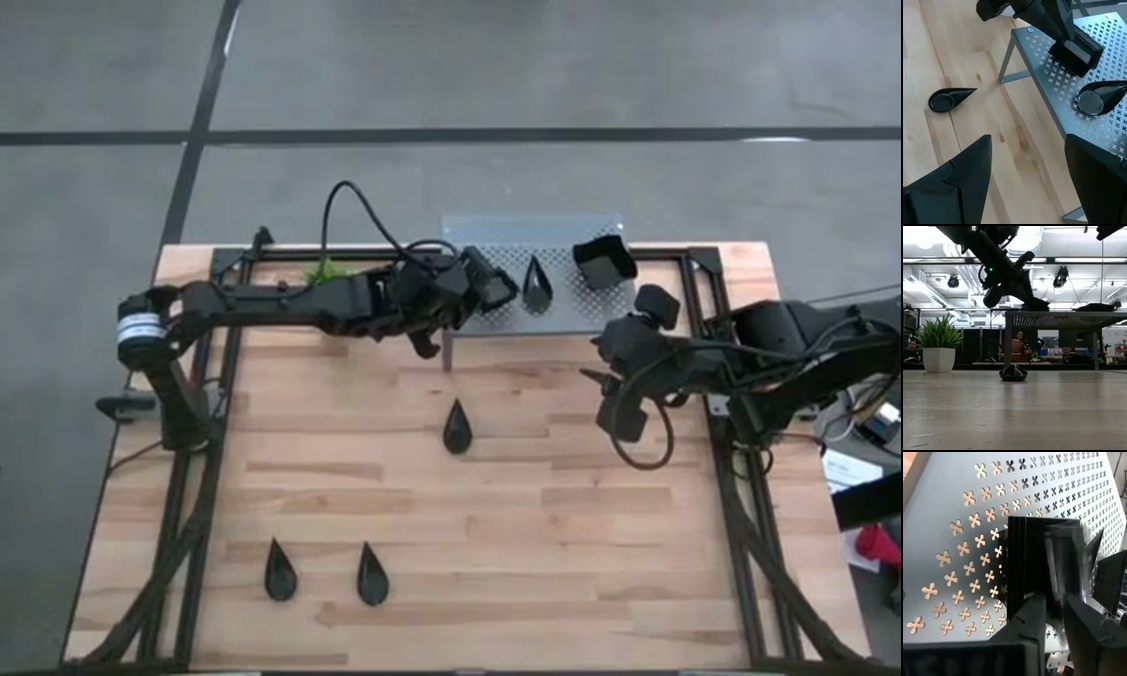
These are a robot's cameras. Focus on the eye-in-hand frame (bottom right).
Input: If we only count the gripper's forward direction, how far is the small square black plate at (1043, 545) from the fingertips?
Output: Approximately 1.3 cm
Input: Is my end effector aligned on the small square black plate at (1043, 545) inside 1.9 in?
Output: Yes
